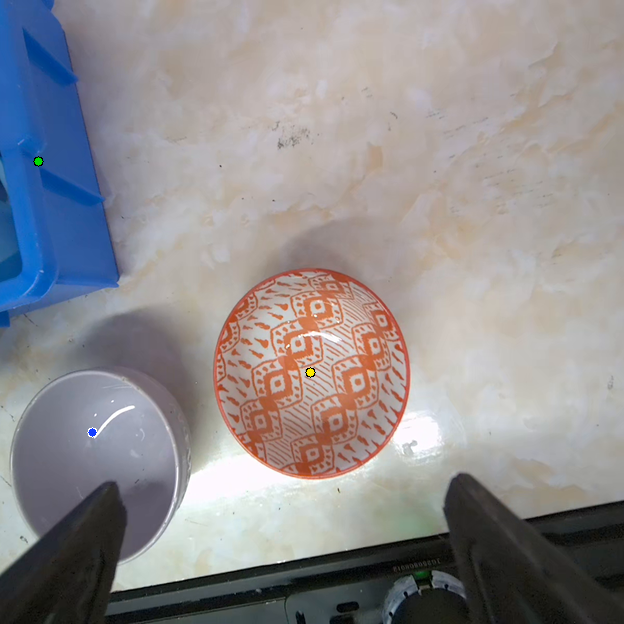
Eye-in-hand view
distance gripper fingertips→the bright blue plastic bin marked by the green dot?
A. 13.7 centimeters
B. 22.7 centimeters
B.
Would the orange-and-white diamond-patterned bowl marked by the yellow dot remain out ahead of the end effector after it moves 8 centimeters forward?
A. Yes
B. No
A.
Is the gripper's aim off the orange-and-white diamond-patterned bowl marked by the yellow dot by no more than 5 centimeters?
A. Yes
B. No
B.
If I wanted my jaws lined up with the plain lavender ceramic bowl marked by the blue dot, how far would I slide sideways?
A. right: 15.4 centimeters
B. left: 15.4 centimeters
B.
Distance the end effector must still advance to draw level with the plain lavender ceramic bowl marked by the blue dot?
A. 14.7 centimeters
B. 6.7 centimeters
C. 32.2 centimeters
A.
